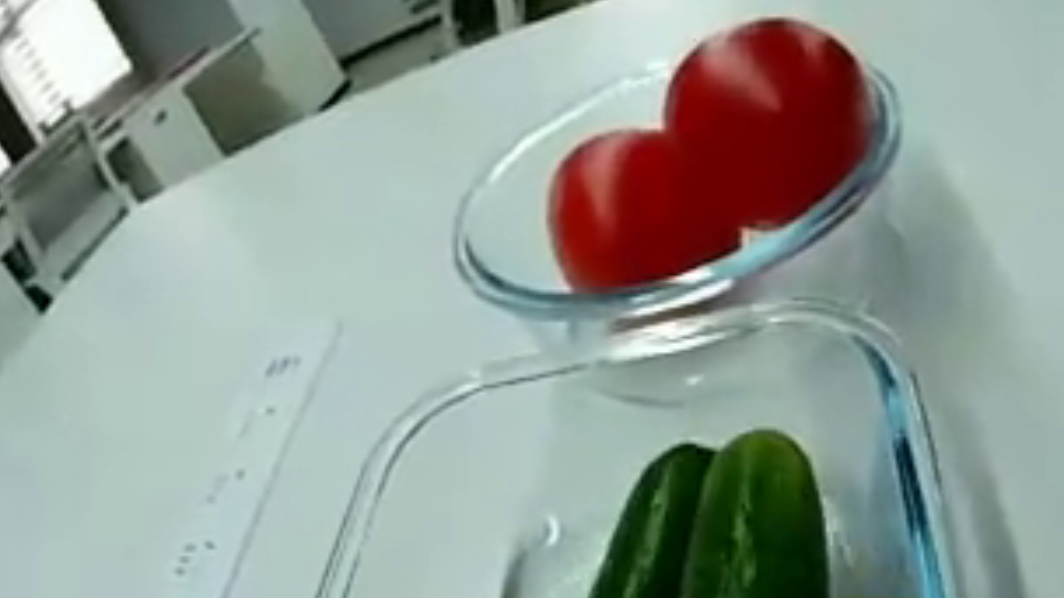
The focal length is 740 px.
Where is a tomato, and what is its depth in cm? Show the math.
Pixel: (768, 106)
Edge pixels: (721, 33), (828, 193)
Apparent size = √((828 − 721)² + (193 − 33)²) = 192 px
True size ≈ 5.7 cm
Distance = focal length × true size / apparent size = 740 × 5.7 / 192 = 22.0 cm
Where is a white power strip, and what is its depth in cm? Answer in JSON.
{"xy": [208, 543], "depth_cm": 28.7}
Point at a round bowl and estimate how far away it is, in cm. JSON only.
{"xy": [820, 232], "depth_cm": 19.8}
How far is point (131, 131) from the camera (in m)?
2.281
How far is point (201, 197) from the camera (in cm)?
77.7
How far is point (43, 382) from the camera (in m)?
0.550
